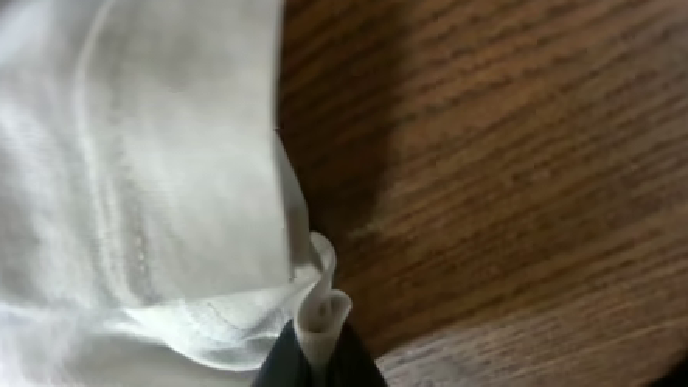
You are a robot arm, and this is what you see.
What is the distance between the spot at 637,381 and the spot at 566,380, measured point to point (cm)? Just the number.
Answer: 1.1
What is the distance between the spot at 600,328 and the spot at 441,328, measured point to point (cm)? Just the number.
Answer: 2.6
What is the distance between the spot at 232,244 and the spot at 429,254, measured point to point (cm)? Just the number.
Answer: 3.4
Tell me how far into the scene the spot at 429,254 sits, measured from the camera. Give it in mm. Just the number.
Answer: 86
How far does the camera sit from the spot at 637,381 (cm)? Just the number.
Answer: 8.8
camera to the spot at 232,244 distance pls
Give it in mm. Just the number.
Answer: 90
